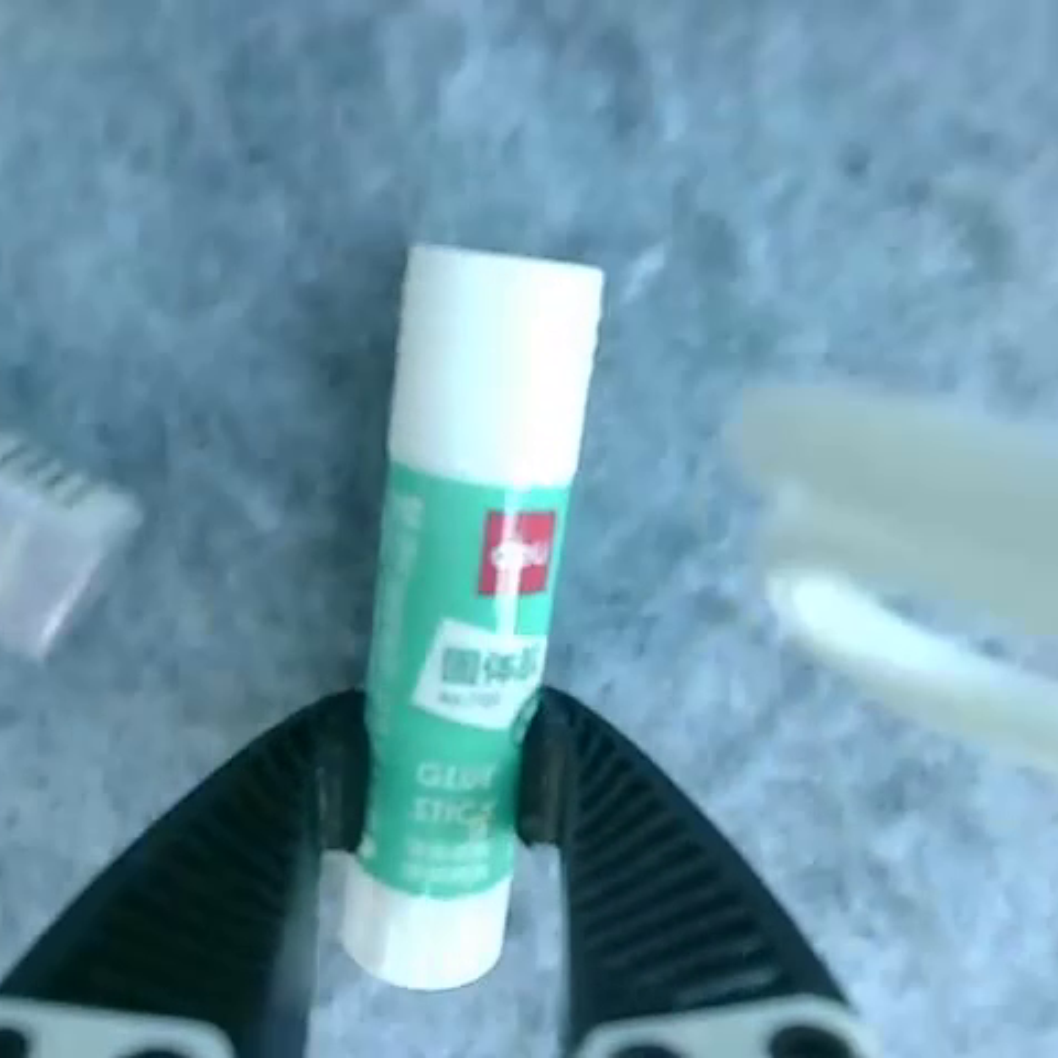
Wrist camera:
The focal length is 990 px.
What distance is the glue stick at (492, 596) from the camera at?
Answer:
approximately 101 mm
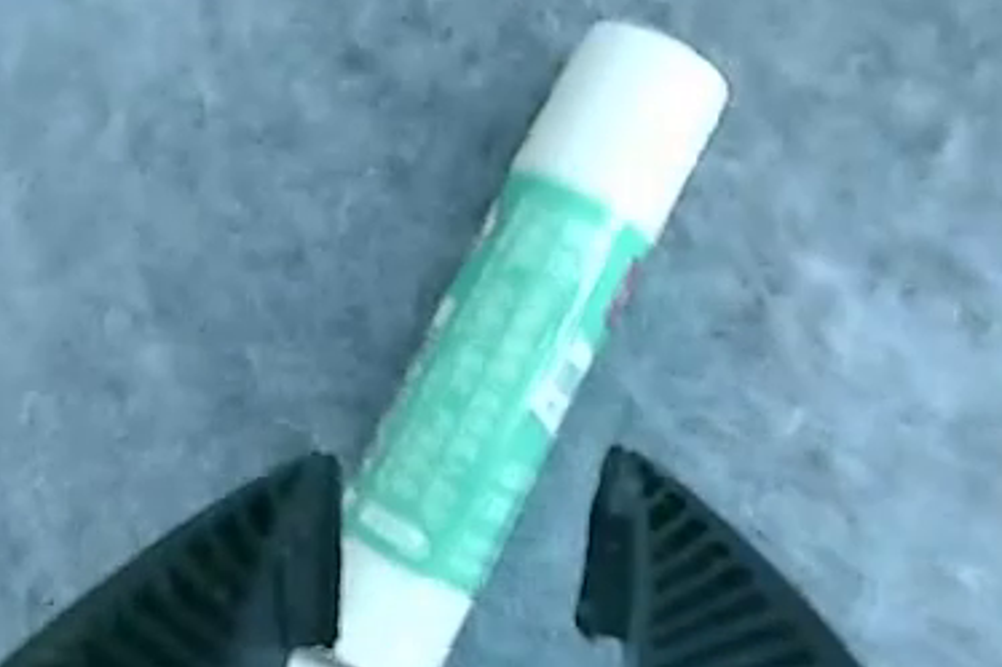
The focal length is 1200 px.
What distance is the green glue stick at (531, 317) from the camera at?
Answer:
approximately 137 mm
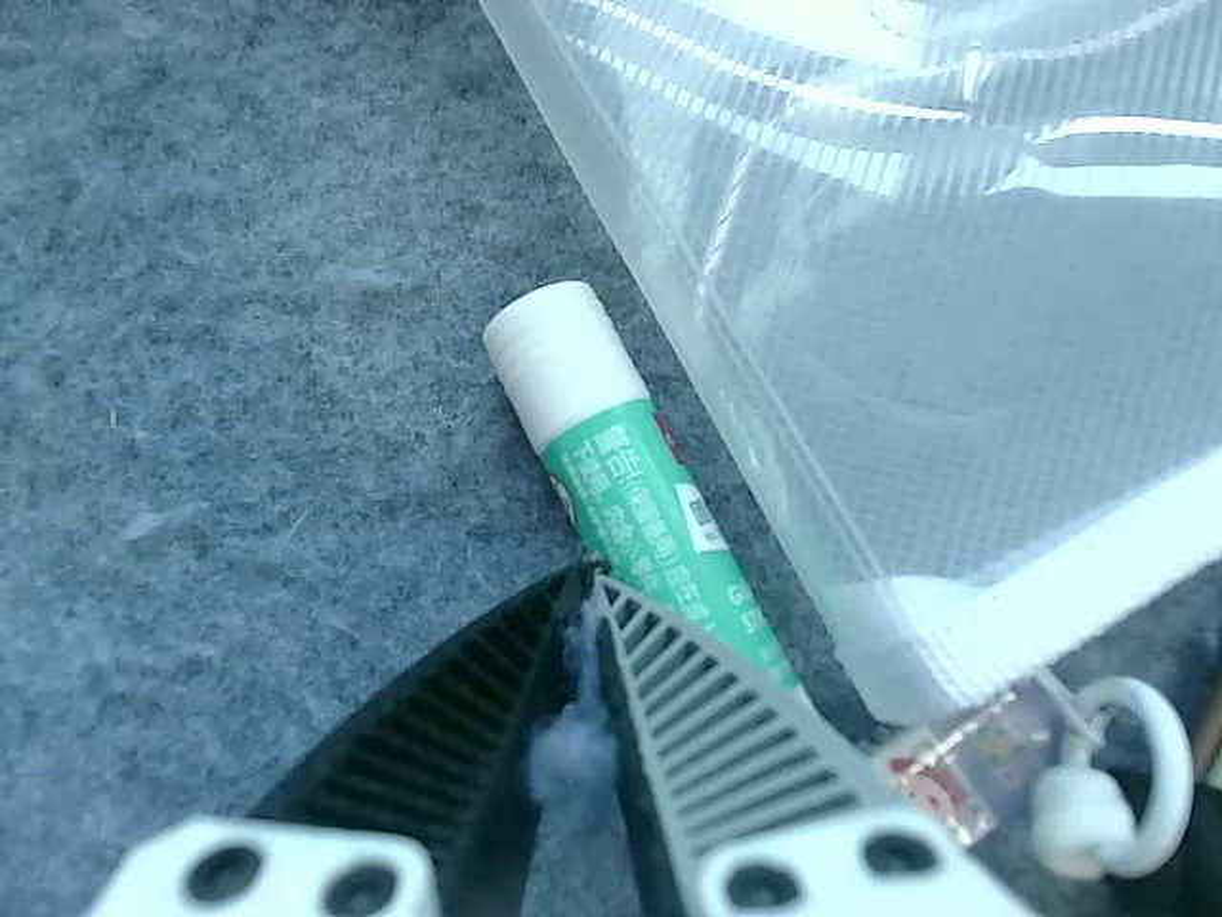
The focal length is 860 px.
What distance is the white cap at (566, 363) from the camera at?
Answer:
approximately 133 mm
